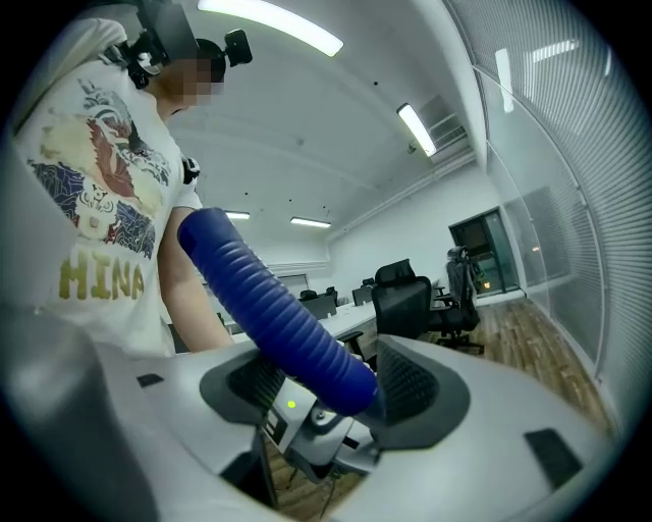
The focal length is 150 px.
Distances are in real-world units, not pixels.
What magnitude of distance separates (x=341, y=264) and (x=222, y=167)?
14.334ft

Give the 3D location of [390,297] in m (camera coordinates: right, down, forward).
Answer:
(0.513, 0.293, 1.208)

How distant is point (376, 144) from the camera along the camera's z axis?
8.523 feet

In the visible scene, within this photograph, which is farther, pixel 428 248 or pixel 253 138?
pixel 428 248

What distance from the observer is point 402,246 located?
3.752 meters

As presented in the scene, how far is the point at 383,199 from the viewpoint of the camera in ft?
12.881

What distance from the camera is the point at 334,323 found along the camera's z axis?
58.01 inches

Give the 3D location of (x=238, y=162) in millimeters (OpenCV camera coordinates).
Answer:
(-1669, -1846, 2335)

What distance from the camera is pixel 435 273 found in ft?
10.470

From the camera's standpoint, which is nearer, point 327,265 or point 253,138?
point 253,138

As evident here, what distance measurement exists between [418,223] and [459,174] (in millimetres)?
1501

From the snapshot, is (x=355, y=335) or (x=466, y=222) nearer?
(x=355, y=335)

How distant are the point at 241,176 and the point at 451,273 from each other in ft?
13.878

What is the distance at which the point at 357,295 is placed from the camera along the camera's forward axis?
7.097ft

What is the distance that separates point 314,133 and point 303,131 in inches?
7.96

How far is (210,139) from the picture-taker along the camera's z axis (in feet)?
5.427

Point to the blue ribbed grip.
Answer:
(274,305)

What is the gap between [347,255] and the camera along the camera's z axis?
5.159 metres
